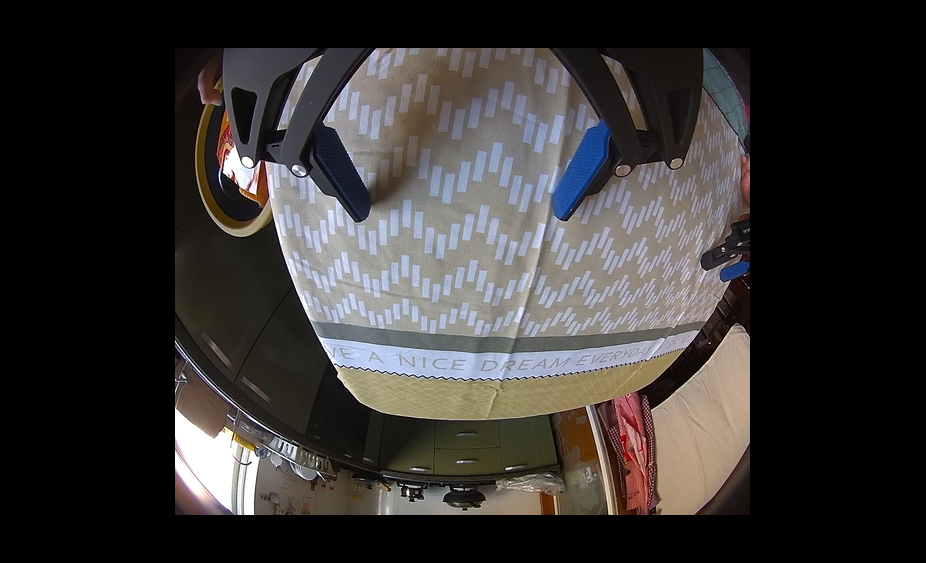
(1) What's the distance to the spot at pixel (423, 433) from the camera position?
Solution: Judging by eye, the spot at pixel (423, 433) is 131.0 centimeters from the camera.
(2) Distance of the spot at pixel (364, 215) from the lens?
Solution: The spot at pixel (364, 215) lies at roughly 10.1 centimeters from the camera.
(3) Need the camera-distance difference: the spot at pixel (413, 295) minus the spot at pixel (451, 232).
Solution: The extra depth of the spot at pixel (413, 295) over the spot at pixel (451, 232) is 2.5 centimeters.
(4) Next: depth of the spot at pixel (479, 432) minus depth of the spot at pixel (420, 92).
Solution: Measured from the camera, the spot at pixel (479, 432) sits behind the spot at pixel (420, 92) by 125.0 centimeters.
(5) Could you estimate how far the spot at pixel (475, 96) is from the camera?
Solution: The estimated depth of the spot at pixel (475, 96) from the camera is 7.8 centimeters.
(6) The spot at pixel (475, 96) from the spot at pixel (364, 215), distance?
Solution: The 3D distance between the spot at pixel (475, 96) and the spot at pixel (364, 215) comes to 8.1 centimeters.
